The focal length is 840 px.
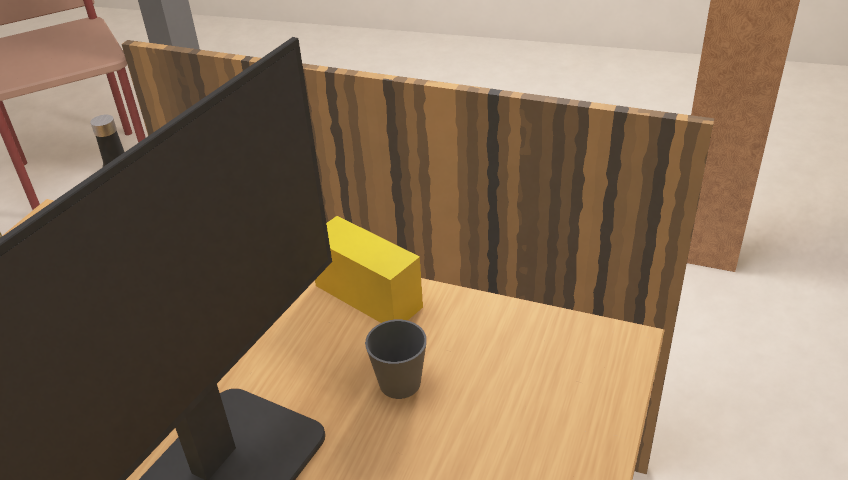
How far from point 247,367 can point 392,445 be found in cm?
25.1

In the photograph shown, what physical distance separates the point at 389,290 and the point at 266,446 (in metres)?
0.27

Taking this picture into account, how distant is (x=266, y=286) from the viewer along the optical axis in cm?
99.7

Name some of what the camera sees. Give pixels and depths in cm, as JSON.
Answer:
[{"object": "cup", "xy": [397, 348], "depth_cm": 113.7}]

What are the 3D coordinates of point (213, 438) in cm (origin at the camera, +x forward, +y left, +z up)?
(100.0, 25.1, -23.7)

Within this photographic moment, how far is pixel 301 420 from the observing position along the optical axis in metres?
1.08

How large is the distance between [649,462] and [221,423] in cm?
119.3

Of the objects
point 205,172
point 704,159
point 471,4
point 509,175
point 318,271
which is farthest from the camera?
point 471,4

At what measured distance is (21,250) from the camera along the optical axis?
0.67 m

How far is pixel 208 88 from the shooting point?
164.2cm

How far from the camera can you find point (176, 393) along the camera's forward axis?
0.90 m

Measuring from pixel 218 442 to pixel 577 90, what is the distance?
2.53 metres

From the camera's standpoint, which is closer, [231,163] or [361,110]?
[231,163]

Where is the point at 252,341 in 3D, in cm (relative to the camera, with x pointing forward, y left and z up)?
(100.2, 20.5, -12.1)

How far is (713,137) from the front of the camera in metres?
2.15

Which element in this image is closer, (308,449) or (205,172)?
(205,172)

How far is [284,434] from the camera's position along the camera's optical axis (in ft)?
3.49

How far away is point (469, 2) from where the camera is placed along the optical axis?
11.764ft
